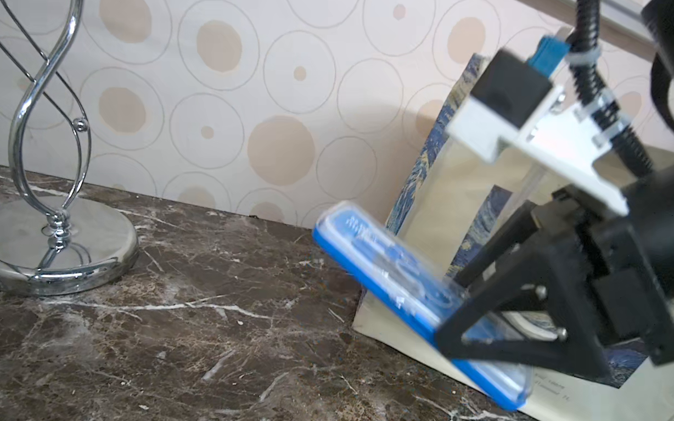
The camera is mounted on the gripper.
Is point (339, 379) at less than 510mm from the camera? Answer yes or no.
Yes
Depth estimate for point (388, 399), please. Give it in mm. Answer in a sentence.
The depth is 361mm.
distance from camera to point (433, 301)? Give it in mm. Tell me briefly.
222mm or so.
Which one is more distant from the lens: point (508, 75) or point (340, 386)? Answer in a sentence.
I'd go with point (340, 386).
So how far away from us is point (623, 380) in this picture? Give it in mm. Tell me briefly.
382mm, roughly.
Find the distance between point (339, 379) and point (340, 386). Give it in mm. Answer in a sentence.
My estimate is 9mm.
